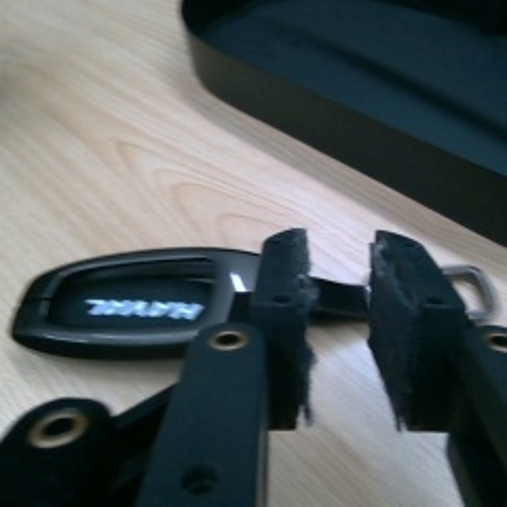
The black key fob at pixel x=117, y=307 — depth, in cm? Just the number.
14.6
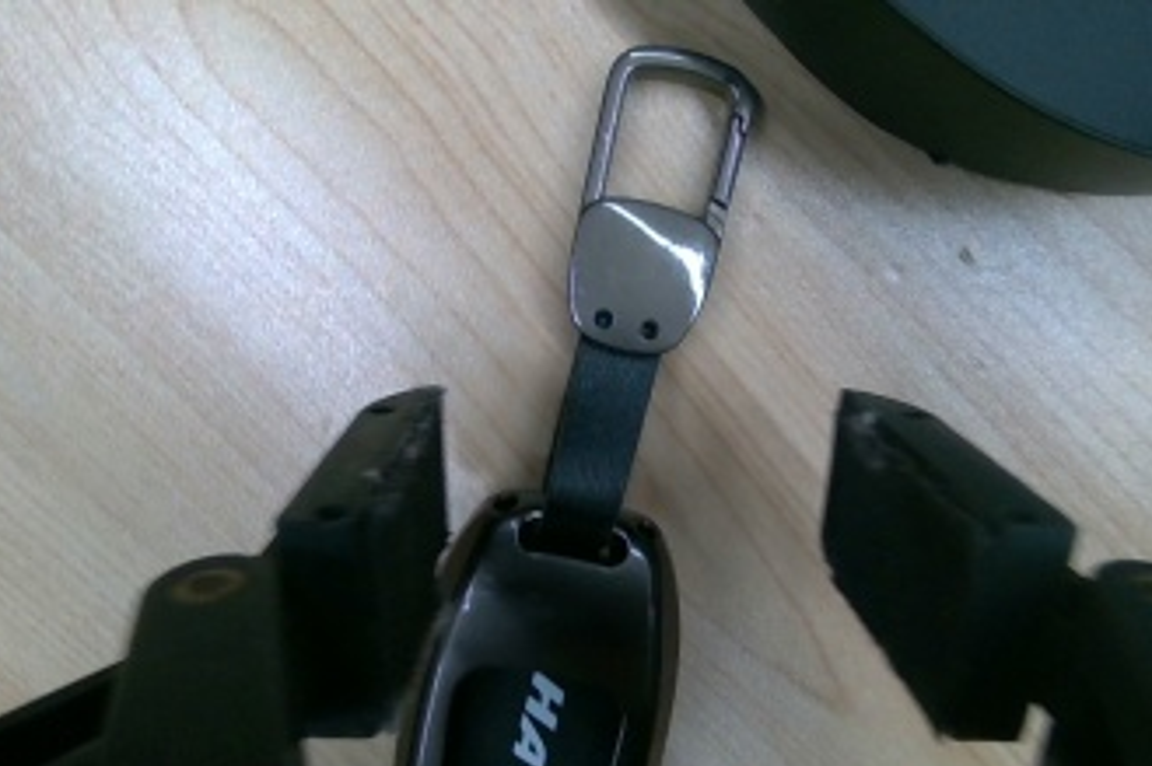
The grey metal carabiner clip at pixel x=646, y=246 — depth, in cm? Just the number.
10.7
